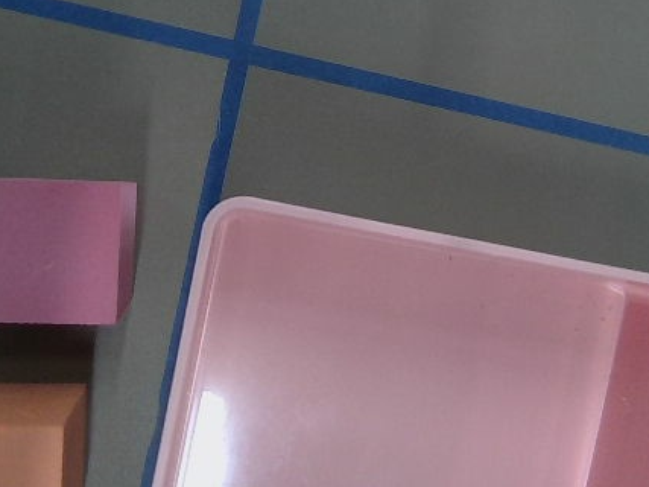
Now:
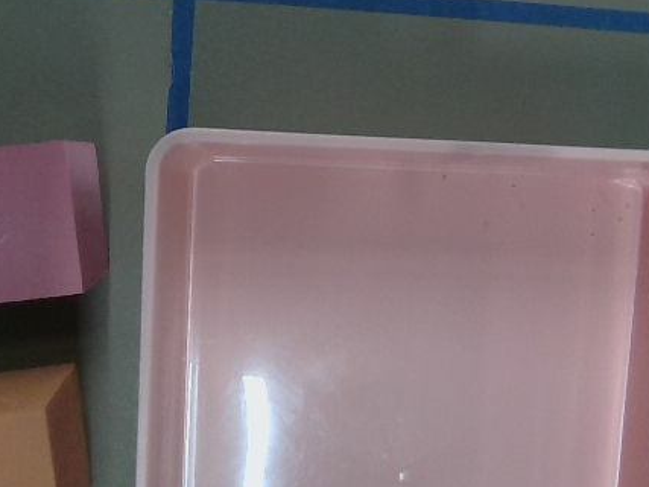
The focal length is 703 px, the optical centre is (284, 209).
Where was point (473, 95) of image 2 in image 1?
[486, 187]
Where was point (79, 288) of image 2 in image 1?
[113, 319]
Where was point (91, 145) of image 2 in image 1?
[135, 185]
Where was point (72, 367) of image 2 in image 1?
[83, 389]
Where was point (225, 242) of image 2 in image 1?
[243, 290]
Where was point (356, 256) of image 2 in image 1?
[360, 319]
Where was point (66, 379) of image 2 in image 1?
[78, 400]
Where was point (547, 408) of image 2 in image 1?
[515, 484]
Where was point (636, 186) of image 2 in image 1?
[620, 291]
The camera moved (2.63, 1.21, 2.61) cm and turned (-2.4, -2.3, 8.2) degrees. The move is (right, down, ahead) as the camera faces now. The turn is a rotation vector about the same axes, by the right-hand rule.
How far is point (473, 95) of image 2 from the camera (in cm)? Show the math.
Match in image 1: (486, 187)
Lens distortion: small
Corrected for the turn = (486, 187) rotated by (2.4, 2.3, -8.2) degrees = (510, 126)
Shift in x = 510 - 473 = 37 px
Pixels from centre = 510 - 284 = 226 px
Depth = (focal length * move right - pixels from centre * move ahead) / shift = (703 * 2.63 - 226 * 2.61) / 37 = (1848.89 - 589.86) / 37 = 1259.03 / 37 = 34.0 cm
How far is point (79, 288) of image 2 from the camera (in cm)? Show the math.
Match in image 1: (113, 319)
Lens distortion: small
Corrected for the turn = (113, 319) rotated by (2.4, 2.3, -8.2) degrees = (159, 309)
Shift in x = 159 - 79 = 80 px
Pixels from centre = 159 - 284 = -125 px
Depth = (focal length * move right - pixels from centre * move ahead) / shift = (703 * 2.63 - (-125) * 2.61) / 80 = (1848.89 - (-326.25)) / 80 = 2175.14 / 80 = 27.2 cm
